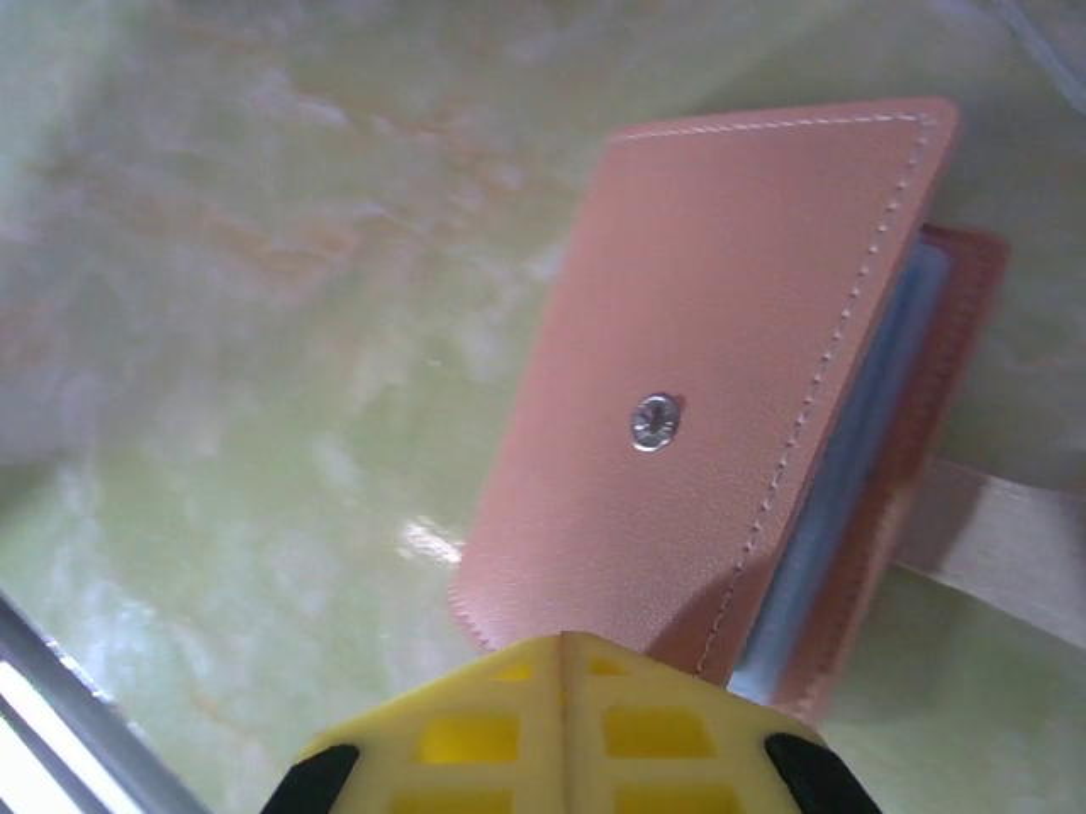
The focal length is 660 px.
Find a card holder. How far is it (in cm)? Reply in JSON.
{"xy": [710, 343], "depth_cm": 10.2}
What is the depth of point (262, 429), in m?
0.187
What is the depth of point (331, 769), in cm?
6.0
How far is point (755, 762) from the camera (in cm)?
5.9
